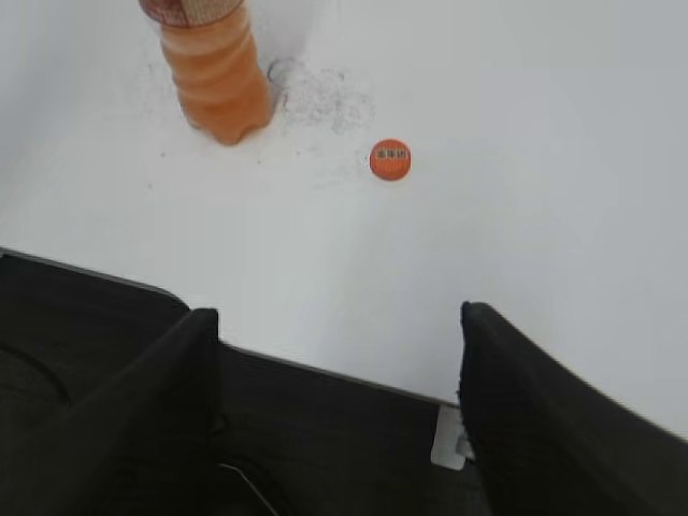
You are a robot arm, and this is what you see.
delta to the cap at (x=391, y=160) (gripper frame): right 4.0 cm, down 2.9 cm, forward 25.3 cm
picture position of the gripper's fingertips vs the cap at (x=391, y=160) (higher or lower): lower
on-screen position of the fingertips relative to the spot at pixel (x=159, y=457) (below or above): above
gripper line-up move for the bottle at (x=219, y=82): left 7.0 cm, up 2.6 cm
